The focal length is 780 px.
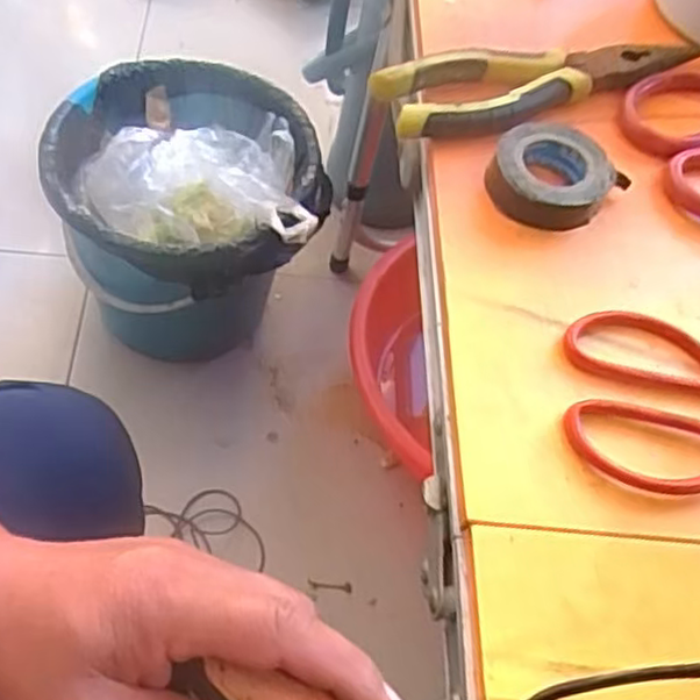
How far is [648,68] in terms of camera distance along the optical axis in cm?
44.8

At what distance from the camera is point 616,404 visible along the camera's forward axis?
341mm

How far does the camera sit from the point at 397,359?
900mm

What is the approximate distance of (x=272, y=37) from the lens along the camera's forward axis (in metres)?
1.287

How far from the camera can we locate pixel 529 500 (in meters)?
0.314

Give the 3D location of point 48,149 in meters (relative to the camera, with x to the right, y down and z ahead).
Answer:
(-0.310, -0.204, 0.760)

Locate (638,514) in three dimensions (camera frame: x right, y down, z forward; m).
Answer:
(0.106, 0.063, 0.319)

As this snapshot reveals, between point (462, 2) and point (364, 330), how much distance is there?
1.517ft

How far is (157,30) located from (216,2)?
0.384ft

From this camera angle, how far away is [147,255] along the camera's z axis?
734 millimetres

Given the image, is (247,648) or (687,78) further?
(687,78)

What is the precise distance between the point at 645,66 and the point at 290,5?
945 millimetres

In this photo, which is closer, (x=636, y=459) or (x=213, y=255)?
(x=636, y=459)

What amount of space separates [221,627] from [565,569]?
0.432 ft

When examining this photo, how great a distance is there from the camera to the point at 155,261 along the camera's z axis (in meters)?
0.739

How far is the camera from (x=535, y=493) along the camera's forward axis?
12.47 inches

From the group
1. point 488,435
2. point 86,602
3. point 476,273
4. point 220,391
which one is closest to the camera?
point 86,602

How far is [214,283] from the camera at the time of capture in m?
0.738

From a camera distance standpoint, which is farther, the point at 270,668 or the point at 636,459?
the point at 636,459

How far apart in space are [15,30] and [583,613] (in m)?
1.288

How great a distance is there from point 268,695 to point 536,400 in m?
0.164

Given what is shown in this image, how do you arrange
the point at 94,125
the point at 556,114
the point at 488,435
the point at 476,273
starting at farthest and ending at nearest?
the point at 94,125, the point at 556,114, the point at 476,273, the point at 488,435

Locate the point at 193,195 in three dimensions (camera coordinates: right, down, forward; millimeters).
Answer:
(-165, -157, 788)
